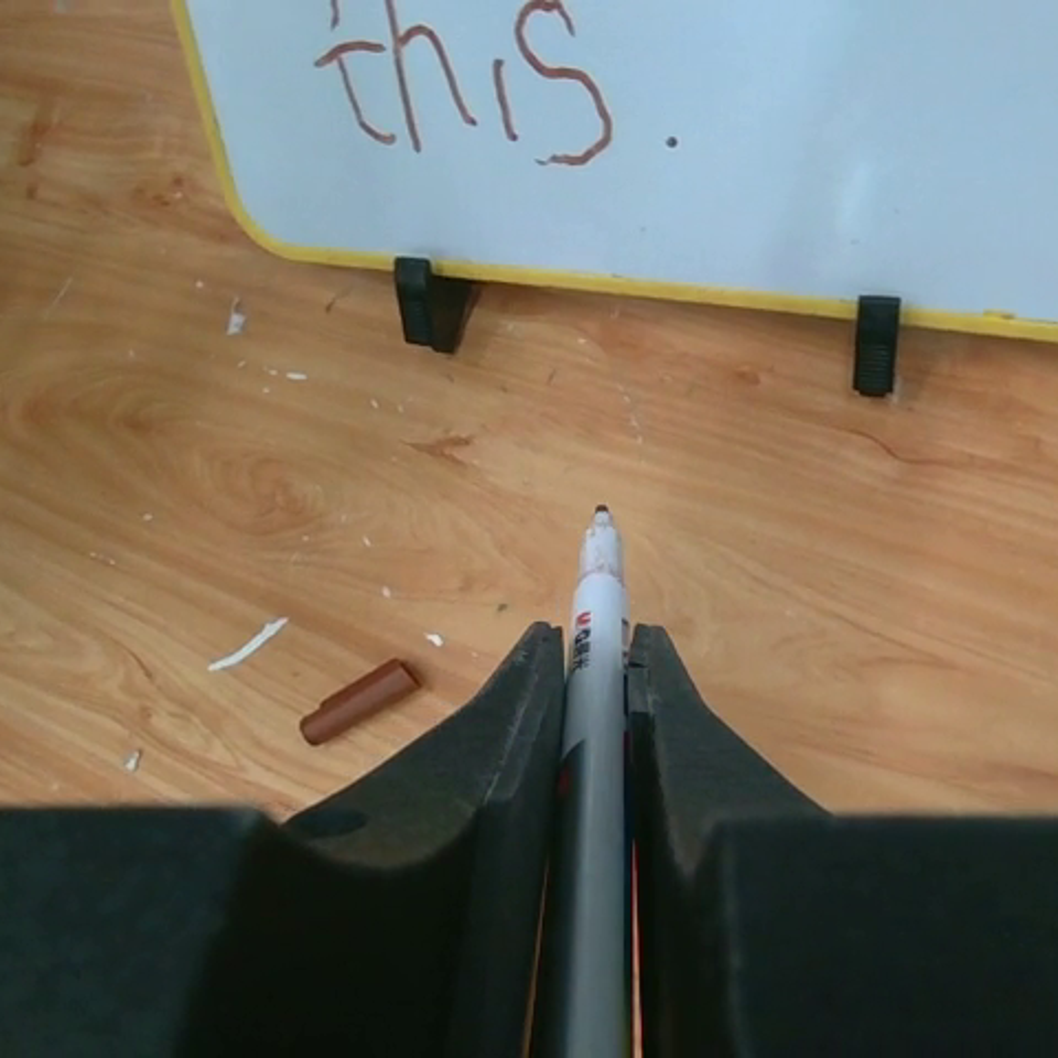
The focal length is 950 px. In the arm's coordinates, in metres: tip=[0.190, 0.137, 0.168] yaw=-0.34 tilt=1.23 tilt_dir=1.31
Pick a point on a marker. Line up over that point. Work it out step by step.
Marker: pixel (587, 1003)
Going straight down, the gripper lands at: (723, 757)
Gap right in the picture ≈ 0.013 m (as if seen from straight overhead; perspective puts the point's pixel left of the landing spot)
Gap up in the picture ≈ -0.044 m
Picture right, in the arm's axes = (cos(yaw), sin(yaw)) = (cos(-0.34), sin(-0.34)) = (0.943, -0.333)
Picture up, in the arm's axes = (-sin(yaw), cos(yaw)) = (0.333, 0.943)
Move = gap right * picture right + gap up * picture up = 0.013 * (0.943, -0.333) + (-0.044) * (0.333, 0.943) = (-0.002, -0.046) m
Target = tip + move = (0.190, 0.137) + (-0.002, -0.046) = (0.188, 0.091) m
Distance to move = sqrt((-0.002)^2 + (-0.046)^2) = 0.046 m
Lined up before moving (within 0.02 m)? 0.046 >= 0.02, so no
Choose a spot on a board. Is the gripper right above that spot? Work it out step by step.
Board: pixel (1041, 164)
Going straight down, the gripper lands at: (723, 757)
Gap right in the picture ≈ 0.100 m
Gap up in the picture ≈ 0.149 m
Picture right, in the arm's axes = (cos(yaw), sin(yaw)) = (cos(-0.34), sin(-0.34)) = (0.943, -0.333)
Picture up, in the arm's axes = (-sin(yaw), cos(yaw)) = (0.333, 0.943)
Move = gap right * picture right + gap up * picture up = 0.100 * (0.943, -0.333) + 0.149 * (0.333, 0.943) = (0.144, 0.107) m
Target = tip + move = (0.190, 0.137) + (0.144, 0.107) = (0.334, 0.244) m
Distance to move = sqrt(0.144^2 + 0.107^2) = 0.179 m
Lined up (within 0.02 m)? 0.179 >= 0.02, so no
